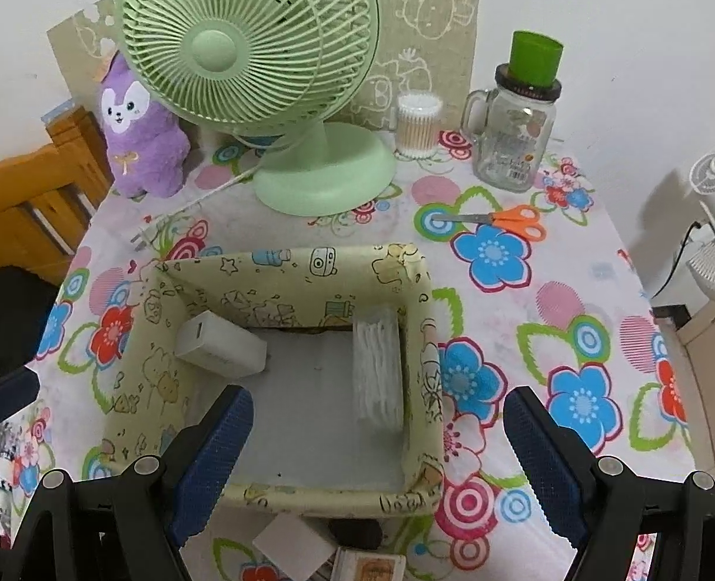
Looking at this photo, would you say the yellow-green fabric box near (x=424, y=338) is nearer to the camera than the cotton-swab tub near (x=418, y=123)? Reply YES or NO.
YES
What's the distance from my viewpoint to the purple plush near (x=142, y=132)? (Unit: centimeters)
approximately 36.1cm
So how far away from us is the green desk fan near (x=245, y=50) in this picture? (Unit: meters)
approximately 0.195m
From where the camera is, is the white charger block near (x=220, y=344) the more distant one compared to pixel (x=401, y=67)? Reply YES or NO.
NO
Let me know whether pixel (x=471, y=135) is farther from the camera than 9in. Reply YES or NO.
YES
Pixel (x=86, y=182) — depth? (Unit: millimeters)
approximately 459mm
